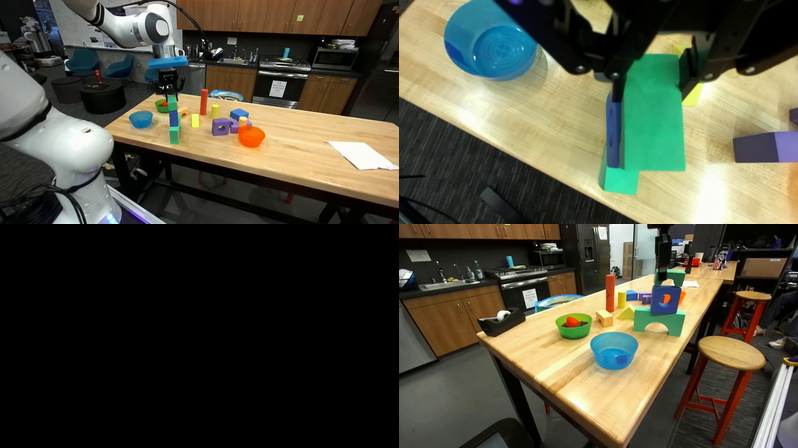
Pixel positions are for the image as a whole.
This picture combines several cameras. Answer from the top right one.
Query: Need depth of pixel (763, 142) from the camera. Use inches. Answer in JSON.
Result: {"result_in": 11.1}
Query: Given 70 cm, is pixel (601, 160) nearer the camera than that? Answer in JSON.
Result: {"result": true}
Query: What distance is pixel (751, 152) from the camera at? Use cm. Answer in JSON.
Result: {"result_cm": 30.2}
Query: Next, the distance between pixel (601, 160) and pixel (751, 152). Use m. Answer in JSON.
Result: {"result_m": 0.198}
